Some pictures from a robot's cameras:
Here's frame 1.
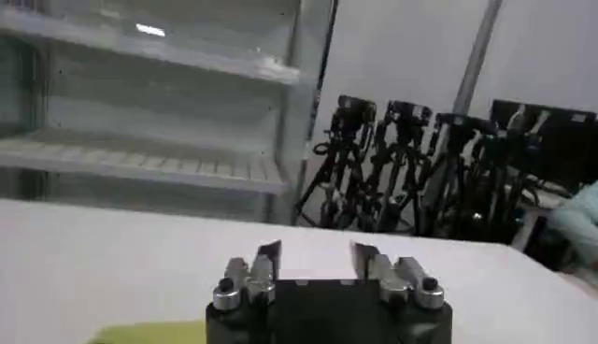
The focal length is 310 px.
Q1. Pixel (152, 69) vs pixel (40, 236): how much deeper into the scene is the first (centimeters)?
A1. 77.1 centimetres

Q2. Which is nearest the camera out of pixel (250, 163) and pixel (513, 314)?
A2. pixel (513, 314)

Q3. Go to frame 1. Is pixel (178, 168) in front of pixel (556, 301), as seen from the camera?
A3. no

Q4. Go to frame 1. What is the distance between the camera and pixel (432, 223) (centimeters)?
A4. 137.3 centimetres

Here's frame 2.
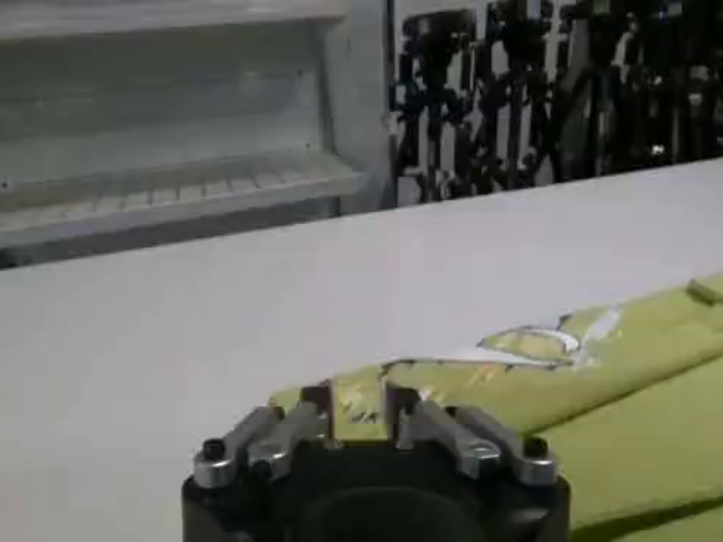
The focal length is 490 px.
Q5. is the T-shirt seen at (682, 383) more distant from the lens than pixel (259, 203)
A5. no

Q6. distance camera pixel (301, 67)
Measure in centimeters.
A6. 131.3 centimetres

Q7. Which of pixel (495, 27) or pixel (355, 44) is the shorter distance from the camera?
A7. pixel (355, 44)

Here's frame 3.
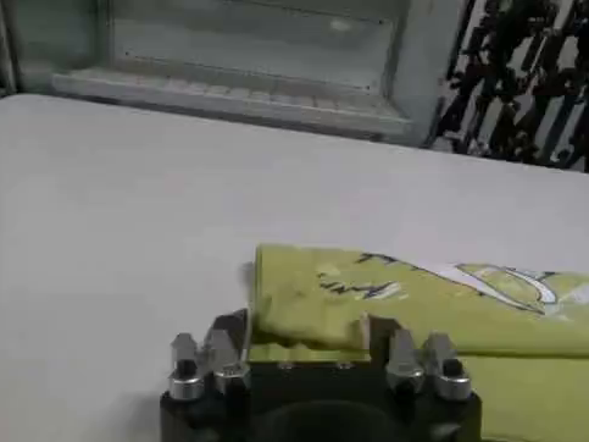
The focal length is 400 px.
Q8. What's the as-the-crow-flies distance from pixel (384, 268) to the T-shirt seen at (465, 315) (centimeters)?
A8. 5.9 centimetres

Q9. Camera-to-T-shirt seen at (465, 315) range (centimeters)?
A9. 25.1 centimetres

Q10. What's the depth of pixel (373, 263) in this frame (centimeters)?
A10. 28.4 centimetres

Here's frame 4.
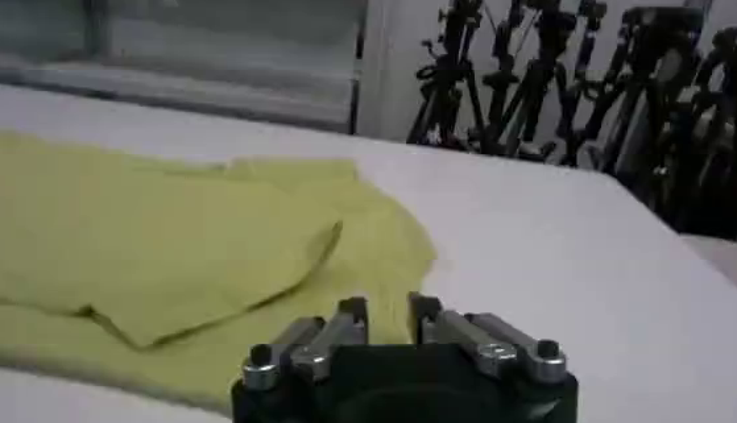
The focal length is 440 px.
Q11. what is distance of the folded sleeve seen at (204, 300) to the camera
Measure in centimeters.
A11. 29.6 centimetres

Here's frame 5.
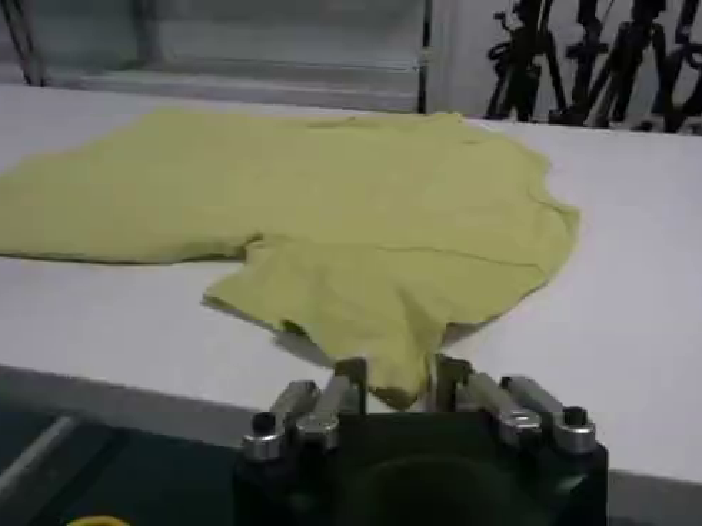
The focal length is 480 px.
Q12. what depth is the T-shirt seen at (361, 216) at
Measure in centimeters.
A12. 37.8 centimetres

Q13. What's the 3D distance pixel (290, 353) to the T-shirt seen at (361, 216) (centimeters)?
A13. 16.4 centimetres

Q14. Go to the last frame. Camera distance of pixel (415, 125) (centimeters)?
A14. 61.4 centimetres

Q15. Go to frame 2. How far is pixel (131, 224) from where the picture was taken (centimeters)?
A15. 96.6 centimetres

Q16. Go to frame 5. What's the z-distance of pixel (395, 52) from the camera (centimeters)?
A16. 143.1 centimetres

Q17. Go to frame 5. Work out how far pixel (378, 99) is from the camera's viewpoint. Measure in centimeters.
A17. 113.4 centimetres

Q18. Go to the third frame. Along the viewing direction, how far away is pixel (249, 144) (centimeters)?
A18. 50.1 centimetres

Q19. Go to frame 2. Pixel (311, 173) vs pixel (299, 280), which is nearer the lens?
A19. pixel (299, 280)

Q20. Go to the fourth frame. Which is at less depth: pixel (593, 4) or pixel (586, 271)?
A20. pixel (586, 271)

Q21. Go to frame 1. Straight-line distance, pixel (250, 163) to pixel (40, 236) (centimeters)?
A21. 82.0 centimetres

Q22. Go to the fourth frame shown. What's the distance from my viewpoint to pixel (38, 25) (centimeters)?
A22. 125.5 centimetres

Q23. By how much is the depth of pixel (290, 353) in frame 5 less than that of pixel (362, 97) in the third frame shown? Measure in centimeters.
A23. 94.3 centimetres

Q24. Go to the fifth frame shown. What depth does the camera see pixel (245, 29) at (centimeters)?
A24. 151.1 centimetres

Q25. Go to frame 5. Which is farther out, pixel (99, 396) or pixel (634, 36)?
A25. pixel (634, 36)

